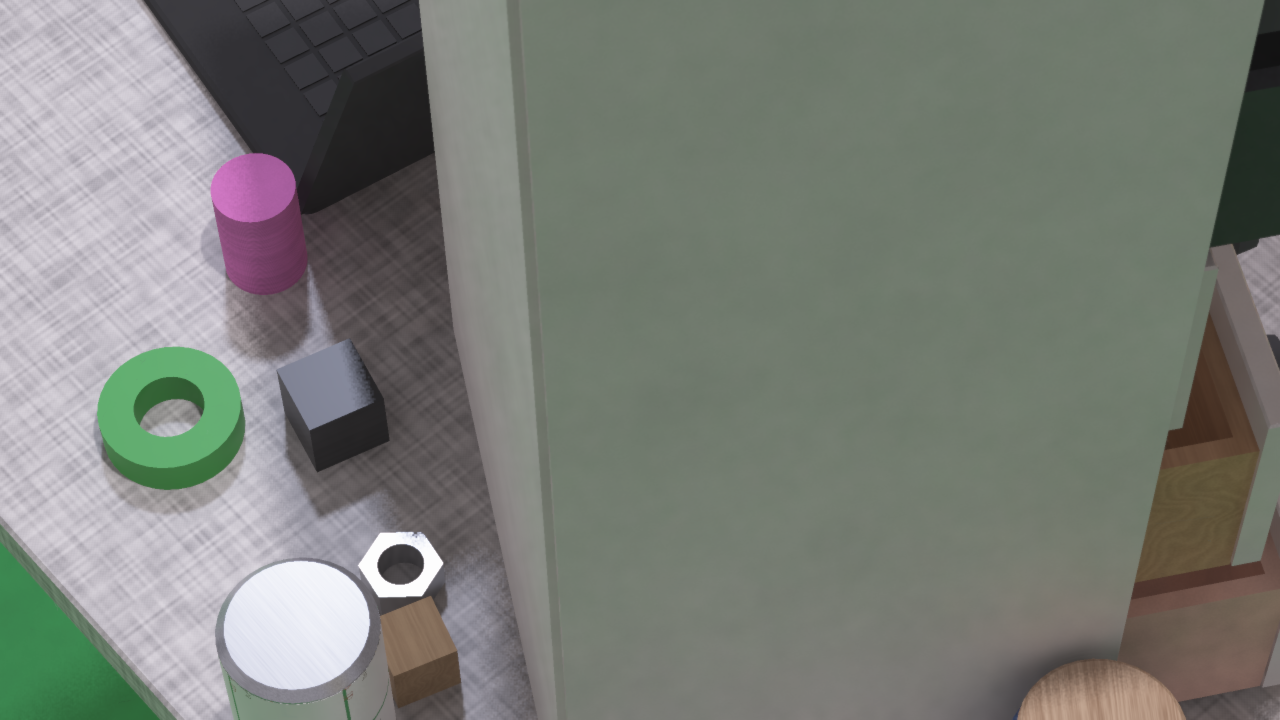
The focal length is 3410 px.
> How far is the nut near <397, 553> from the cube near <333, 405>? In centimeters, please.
7 cm
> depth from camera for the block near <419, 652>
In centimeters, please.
145 cm
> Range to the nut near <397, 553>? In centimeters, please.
151 cm
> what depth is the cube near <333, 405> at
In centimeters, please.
152 cm
